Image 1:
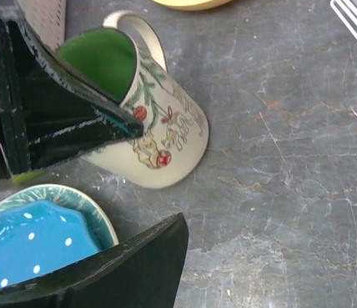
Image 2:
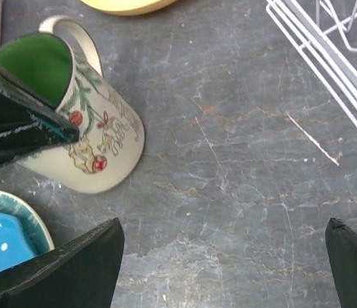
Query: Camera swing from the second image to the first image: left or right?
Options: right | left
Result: left
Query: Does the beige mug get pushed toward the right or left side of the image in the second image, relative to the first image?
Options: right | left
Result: left
